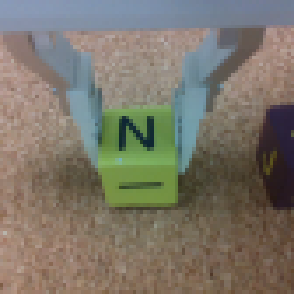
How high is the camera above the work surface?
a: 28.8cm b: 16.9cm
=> b: 16.9cm
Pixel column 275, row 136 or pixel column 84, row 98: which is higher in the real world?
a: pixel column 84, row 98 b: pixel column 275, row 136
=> a: pixel column 84, row 98
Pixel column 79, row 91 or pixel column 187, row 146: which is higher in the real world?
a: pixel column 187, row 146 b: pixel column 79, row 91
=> b: pixel column 79, row 91
